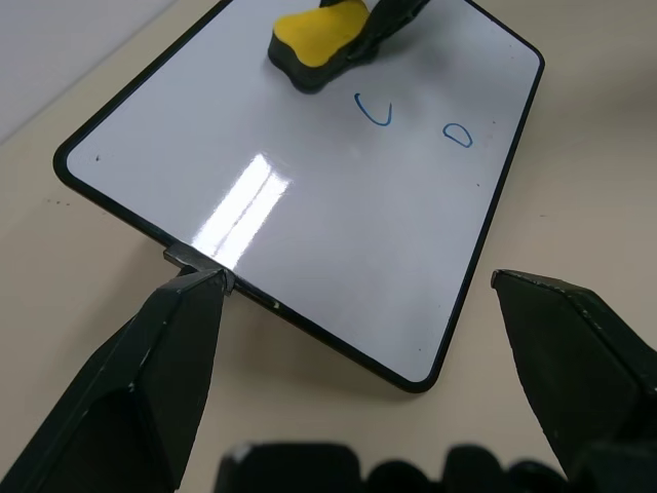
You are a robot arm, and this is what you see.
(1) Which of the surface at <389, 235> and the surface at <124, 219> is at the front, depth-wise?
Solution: the surface at <124, 219>
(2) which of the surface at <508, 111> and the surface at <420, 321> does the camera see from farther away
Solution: the surface at <508, 111>
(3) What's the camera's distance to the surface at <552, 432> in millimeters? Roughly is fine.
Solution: 78 mm
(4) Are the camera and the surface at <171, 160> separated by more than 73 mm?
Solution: yes
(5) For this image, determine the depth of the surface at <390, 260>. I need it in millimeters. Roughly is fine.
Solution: 190 mm
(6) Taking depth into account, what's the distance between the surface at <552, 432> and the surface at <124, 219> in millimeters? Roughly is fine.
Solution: 148 mm
